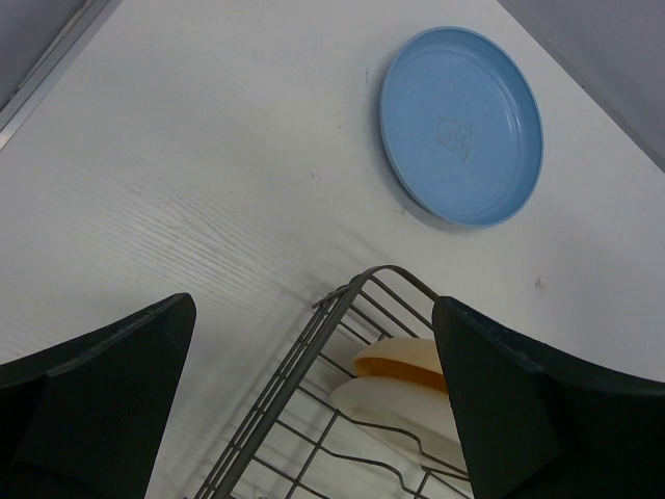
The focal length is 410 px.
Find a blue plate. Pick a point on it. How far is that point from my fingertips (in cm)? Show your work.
Where the fingertips would meet: at (313, 302), depth ≈ 14.9 cm
Blue plate: at (460, 119), depth ≈ 41.8 cm
Forward = object depth − fingertip depth = 41.8 − 14.9 = 26.9 cm
Right of the fingertips ≈ 14.3 cm
Down from the fingertips ≈ -15.9 cm
Straight-line distance = √(forward² + right² + down²) = √(26.9² + 14.3² + (-15.9)²) = 34.4 cm
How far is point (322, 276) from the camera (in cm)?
35.2
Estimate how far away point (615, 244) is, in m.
0.507
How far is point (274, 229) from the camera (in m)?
0.339
